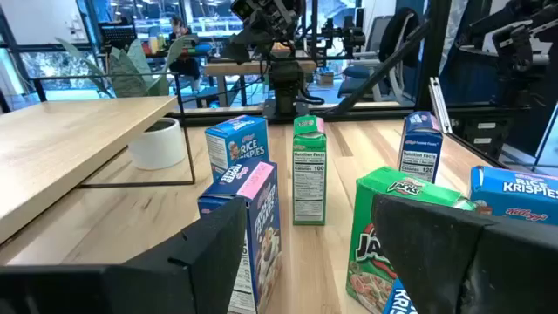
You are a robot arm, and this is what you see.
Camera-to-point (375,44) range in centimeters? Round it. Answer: Roughly 219 centimeters.
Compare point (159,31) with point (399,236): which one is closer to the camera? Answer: Point (399,236).
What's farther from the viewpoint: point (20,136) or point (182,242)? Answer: Point (20,136).
